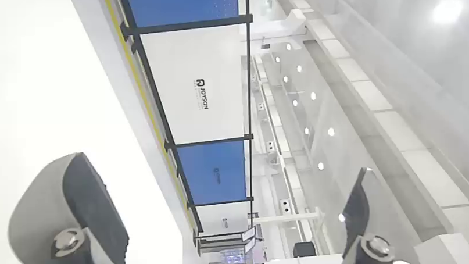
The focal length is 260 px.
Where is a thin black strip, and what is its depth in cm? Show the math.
Position in the image: (239, 20)
Edges: (129, 32), (252, 18)
Span in the image = sqrt((252 - 129)**2 + (32 - 18)**2) = 124 px
Real span ~ 86.1 cm
Depth = focal length * real span / span in the image = 260 * 86.1 / 124 = 180.5 cm
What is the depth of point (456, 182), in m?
3.311
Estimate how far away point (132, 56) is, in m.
1.873
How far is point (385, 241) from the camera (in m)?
0.082
